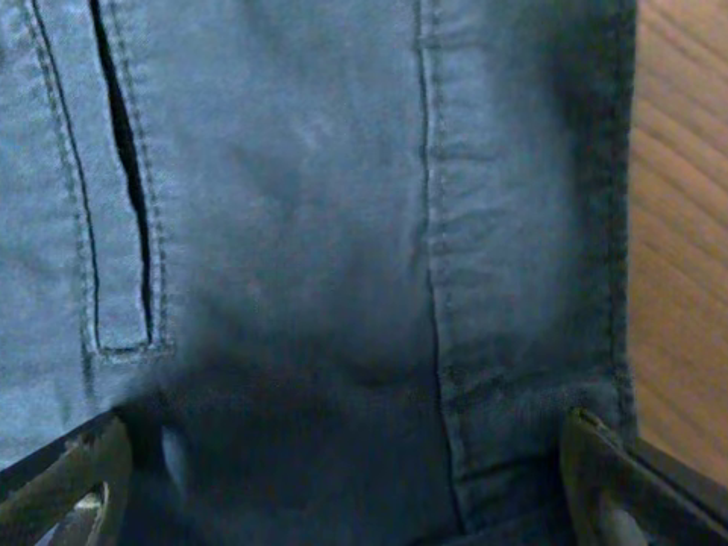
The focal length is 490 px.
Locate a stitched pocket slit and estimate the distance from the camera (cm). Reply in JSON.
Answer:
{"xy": [119, 167], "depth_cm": 9.8}

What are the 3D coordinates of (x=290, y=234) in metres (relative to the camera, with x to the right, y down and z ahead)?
(-0.015, -0.008, 0.099)

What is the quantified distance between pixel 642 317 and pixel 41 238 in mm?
125

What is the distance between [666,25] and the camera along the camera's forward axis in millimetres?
107

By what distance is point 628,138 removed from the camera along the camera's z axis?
0.105 m

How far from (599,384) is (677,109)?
0.197 ft

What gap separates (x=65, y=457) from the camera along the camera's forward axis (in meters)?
0.075

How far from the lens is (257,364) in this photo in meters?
0.097

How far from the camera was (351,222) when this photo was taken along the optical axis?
99 mm

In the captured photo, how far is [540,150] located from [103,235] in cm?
9.1

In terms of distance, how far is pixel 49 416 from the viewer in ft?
0.316

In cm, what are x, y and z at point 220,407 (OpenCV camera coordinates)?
(-2.9, 2.7, 9.7)

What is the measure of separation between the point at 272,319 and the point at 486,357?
43mm

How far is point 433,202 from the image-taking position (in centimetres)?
9.9

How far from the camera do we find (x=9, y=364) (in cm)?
9.7
